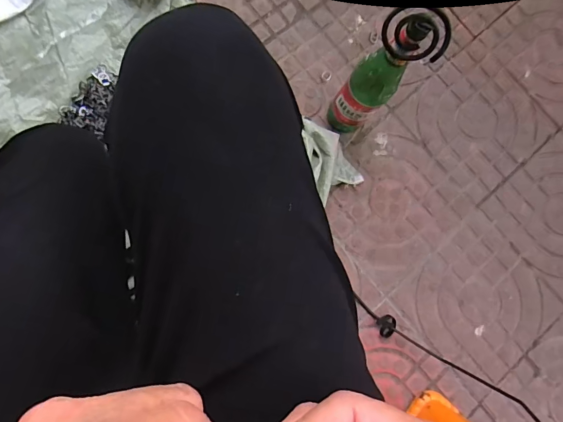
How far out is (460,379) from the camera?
26.90 inches

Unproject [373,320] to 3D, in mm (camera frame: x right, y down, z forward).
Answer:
(158, 189, 673)

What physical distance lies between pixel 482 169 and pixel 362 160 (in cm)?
22.8

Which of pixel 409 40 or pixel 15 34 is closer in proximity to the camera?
pixel 409 40

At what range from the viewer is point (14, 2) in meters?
0.64

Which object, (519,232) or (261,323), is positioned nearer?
(261,323)

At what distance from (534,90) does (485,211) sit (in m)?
0.26

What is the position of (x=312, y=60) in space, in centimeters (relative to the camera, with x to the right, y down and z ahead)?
(5.8, -28.3, 73.2)

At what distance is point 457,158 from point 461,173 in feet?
0.10

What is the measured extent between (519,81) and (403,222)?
1.203 feet

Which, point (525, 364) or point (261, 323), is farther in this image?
point (525, 364)

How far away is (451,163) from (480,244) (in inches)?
6.23

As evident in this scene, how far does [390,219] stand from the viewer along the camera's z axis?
27.83 inches

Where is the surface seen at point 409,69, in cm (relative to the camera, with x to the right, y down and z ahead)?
(25.2, -27.8, 76.9)

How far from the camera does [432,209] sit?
2.356 ft

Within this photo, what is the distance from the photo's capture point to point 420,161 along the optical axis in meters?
0.73

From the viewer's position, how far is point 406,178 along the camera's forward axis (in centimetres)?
72.2

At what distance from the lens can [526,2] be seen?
0.77 m

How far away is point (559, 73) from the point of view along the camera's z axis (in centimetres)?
76.4

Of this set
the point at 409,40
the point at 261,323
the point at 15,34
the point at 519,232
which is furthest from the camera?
the point at 519,232

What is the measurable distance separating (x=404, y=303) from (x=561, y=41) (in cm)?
60.9

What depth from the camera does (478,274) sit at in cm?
70.7

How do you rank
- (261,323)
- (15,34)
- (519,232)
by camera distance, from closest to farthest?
(261,323)
(15,34)
(519,232)
